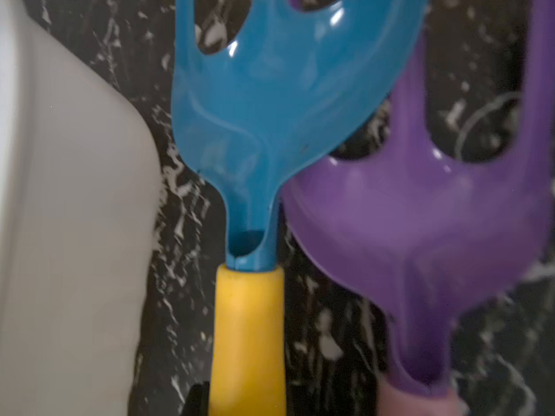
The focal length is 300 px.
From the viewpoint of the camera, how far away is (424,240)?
8.9 cm

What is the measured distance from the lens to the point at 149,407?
10.9 cm

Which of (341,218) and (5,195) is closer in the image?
(5,195)

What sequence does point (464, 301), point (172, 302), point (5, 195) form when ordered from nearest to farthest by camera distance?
1. point (5, 195)
2. point (464, 301)
3. point (172, 302)

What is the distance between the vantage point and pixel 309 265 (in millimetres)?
102

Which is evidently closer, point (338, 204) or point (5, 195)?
point (5, 195)

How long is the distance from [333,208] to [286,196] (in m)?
0.015

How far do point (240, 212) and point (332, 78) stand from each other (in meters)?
0.046

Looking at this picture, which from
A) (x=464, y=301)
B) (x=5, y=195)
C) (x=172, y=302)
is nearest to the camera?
(x=5, y=195)

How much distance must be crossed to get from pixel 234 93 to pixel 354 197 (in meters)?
0.048

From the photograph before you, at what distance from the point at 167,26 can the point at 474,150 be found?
0.418 ft

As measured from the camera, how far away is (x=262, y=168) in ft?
0.291

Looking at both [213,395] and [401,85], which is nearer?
[213,395]

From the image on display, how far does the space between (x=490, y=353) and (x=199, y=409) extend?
82 millimetres

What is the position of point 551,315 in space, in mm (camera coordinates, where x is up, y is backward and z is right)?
(-27, -84, 72)

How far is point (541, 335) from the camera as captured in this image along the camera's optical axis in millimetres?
84

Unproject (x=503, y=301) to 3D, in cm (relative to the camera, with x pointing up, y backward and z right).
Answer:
(-2.5, -8.7, 6.2)

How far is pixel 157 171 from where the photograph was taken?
0.117 m

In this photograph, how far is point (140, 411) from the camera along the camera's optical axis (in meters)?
0.110

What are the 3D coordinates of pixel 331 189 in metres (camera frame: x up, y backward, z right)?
(0.005, -0.093, 0.016)

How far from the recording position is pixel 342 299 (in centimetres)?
9.8

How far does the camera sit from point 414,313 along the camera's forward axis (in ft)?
0.281
